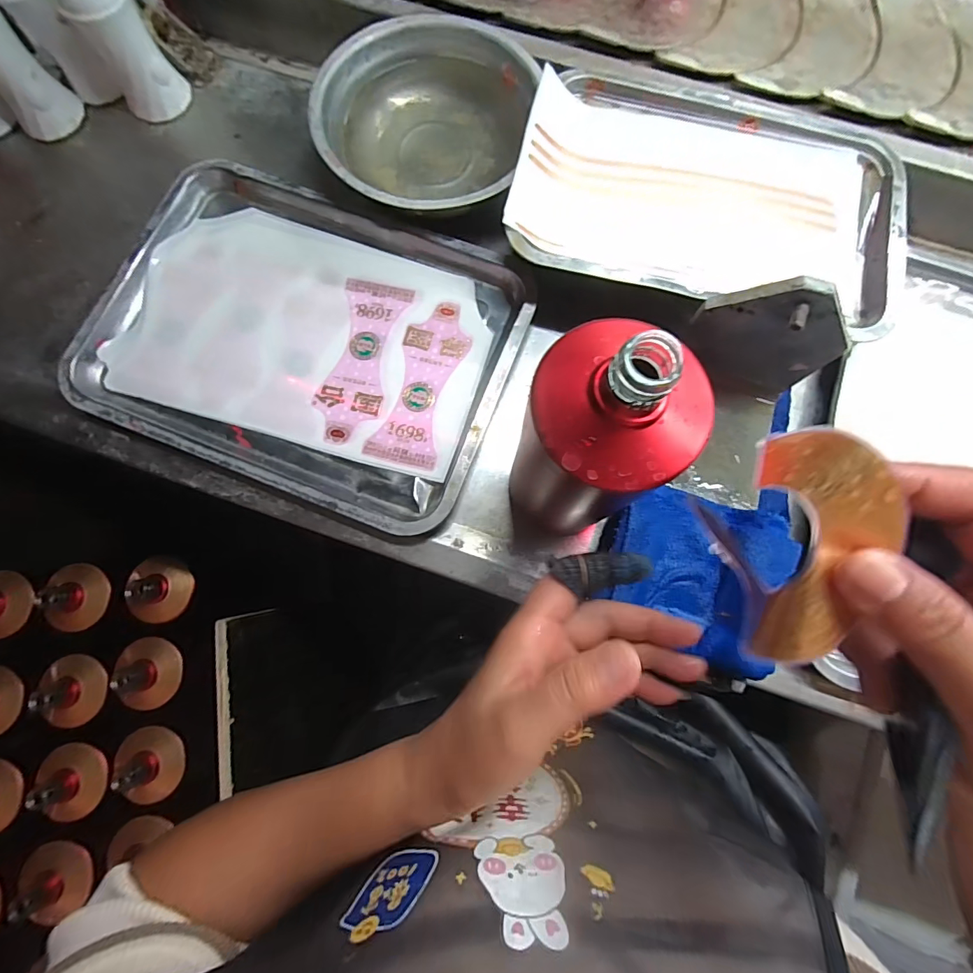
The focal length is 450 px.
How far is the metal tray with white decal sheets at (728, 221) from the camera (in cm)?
37.1
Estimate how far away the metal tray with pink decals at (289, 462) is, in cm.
38.2
